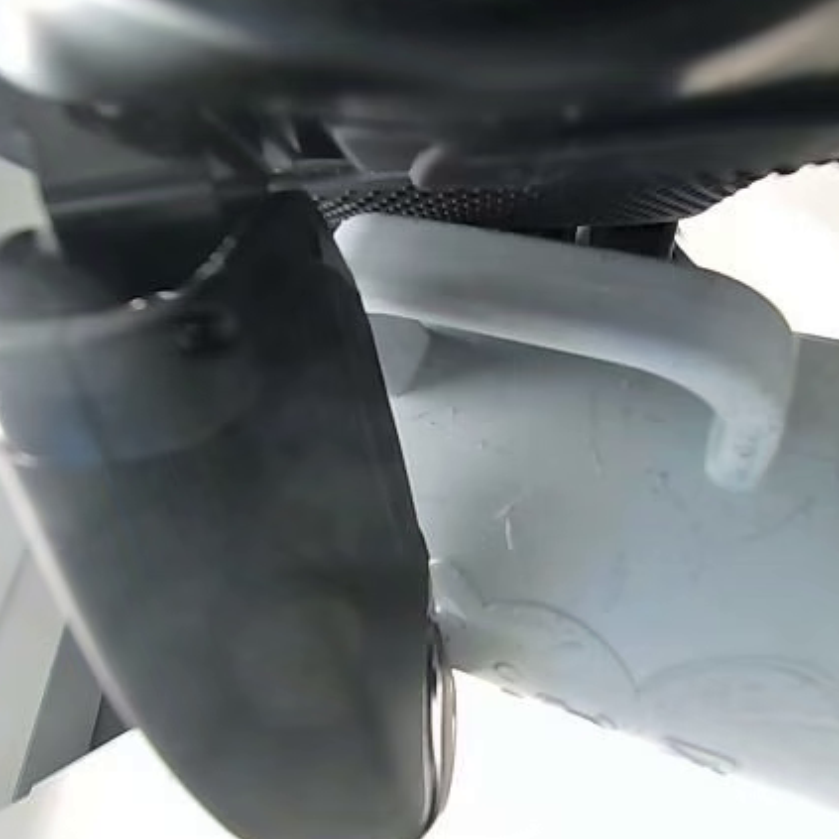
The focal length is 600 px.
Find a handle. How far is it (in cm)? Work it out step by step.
Position in the image: (691, 326)
Edge pixels: (391, 217), (786, 412)
Apparent size = sqrt((786 - 391)^2 + (412 - 217)^2) = 441 px
Actual size: about 5.3 cm
Distance = focal length * actual size / apparent size = 600 * 5.3 / 441 = 7.2 cm
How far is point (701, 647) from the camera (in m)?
0.075
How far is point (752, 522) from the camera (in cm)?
7.6
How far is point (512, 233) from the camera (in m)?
0.072
